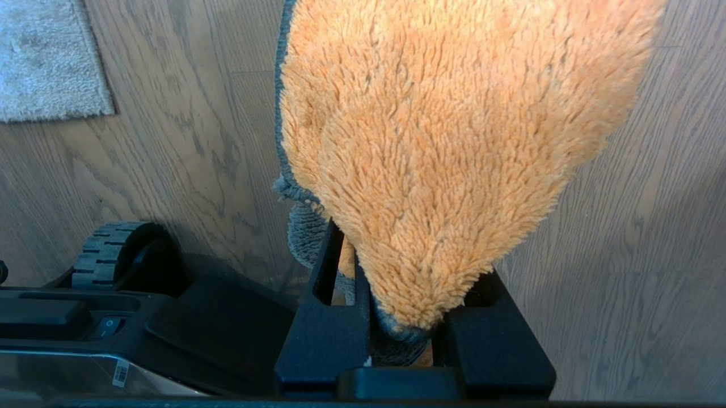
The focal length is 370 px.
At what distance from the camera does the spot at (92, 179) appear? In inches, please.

19.8

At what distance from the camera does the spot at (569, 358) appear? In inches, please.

23.8

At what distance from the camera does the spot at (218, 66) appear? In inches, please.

16.7

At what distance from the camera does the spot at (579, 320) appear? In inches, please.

22.3

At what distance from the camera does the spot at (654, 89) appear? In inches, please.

15.9

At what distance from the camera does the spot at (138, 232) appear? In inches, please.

18.3

